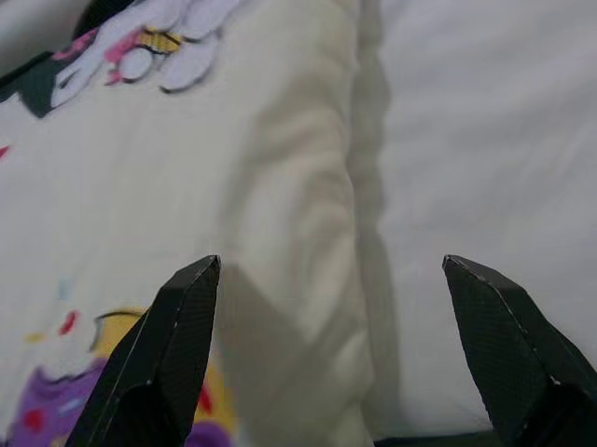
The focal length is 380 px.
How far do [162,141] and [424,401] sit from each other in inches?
5.88

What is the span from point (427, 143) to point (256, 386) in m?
0.124

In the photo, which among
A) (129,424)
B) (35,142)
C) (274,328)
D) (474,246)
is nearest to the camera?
(129,424)

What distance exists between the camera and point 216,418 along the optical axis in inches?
4.20

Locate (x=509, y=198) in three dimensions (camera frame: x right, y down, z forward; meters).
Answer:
(0.086, -0.009, 0.153)

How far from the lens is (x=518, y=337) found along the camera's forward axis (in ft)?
0.245

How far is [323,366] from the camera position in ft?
0.392

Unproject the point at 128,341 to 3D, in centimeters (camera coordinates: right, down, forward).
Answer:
(-3.4, 2.4, 7.4)

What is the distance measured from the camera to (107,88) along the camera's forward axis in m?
0.201

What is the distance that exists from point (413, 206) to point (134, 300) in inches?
4.63

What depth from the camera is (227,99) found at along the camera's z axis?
0.534ft

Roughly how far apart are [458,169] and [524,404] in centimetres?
10.9

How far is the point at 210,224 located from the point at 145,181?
0.041 metres

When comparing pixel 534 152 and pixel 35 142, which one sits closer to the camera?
pixel 534 152

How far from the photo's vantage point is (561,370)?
66 mm

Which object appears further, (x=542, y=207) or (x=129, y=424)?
(x=542, y=207)

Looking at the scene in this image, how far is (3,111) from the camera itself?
24.0 centimetres

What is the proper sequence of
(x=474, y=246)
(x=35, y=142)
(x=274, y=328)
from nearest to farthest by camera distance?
1. (x=274, y=328)
2. (x=474, y=246)
3. (x=35, y=142)

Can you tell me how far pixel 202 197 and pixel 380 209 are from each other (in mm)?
76

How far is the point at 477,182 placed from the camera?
0.516 feet

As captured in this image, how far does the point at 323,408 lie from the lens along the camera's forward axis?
0.117 m

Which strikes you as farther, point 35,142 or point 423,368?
point 35,142

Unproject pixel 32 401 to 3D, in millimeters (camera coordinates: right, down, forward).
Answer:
(-100, 68, 140)
